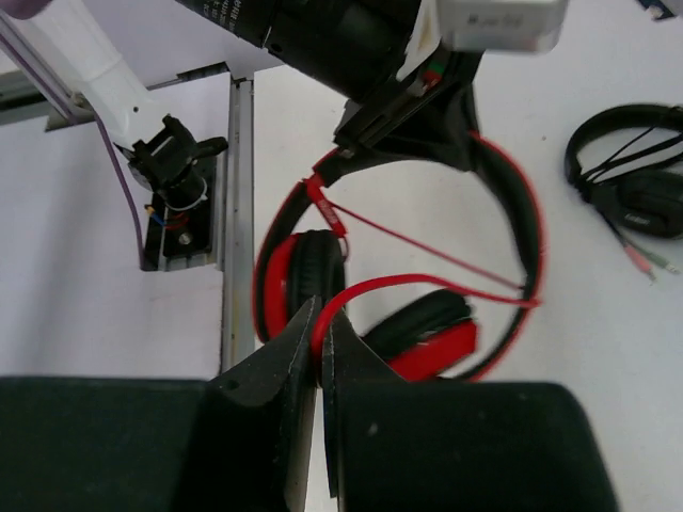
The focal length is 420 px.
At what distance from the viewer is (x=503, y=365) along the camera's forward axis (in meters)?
0.432

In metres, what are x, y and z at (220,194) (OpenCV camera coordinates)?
(-0.182, -0.101, 0.626)

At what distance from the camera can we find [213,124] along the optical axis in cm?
70.6

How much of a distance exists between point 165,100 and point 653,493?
873mm

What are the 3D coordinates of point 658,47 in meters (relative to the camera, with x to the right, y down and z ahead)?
(0.476, -0.322, 0.621)

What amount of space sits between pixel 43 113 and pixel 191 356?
0.662 meters

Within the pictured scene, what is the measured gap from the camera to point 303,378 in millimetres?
78

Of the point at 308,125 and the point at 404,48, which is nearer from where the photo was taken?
the point at 404,48

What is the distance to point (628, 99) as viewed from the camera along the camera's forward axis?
0.582 meters

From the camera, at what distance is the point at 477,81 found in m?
0.652

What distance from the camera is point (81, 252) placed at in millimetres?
616

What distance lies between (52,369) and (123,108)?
336 mm

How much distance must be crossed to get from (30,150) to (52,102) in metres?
0.099

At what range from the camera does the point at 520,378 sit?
1.389 feet

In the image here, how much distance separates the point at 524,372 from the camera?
425mm

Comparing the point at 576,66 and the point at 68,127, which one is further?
the point at 68,127

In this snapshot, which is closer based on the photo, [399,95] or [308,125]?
[399,95]

